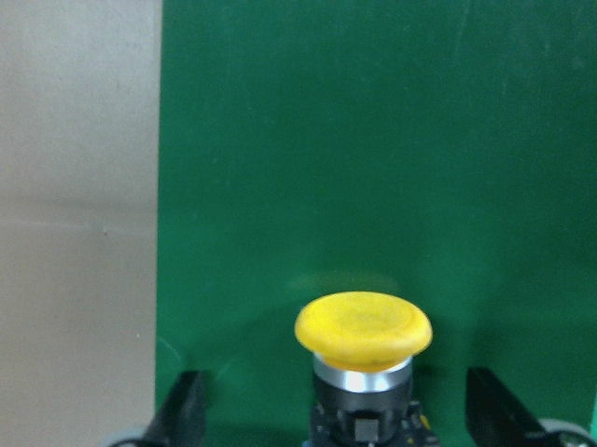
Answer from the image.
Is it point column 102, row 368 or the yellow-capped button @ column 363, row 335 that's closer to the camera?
The yellow-capped button @ column 363, row 335.
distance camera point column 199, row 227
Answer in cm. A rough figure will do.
About 13 cm.
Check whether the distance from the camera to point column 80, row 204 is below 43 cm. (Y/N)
Y.
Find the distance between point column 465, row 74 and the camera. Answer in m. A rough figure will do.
About 0.13 m.
